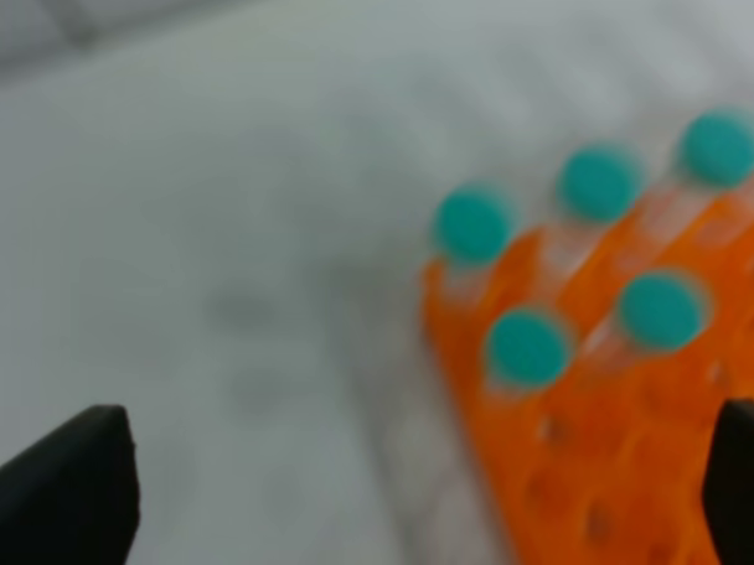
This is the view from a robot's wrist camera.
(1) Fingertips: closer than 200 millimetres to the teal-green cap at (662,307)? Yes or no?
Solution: Yes
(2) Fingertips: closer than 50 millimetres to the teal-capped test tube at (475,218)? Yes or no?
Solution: No
